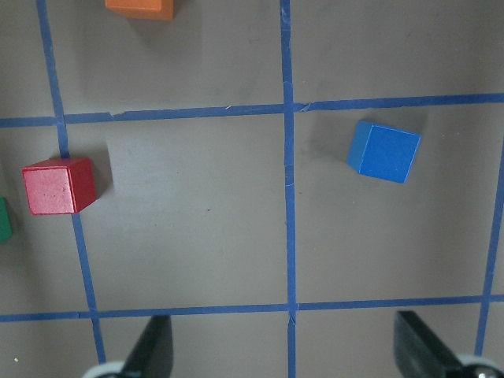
**Question:** left or right of the jaws: the green block
**Answer:** left

**Question:** what depth is the green block at
**Answer:** 16.4 inches

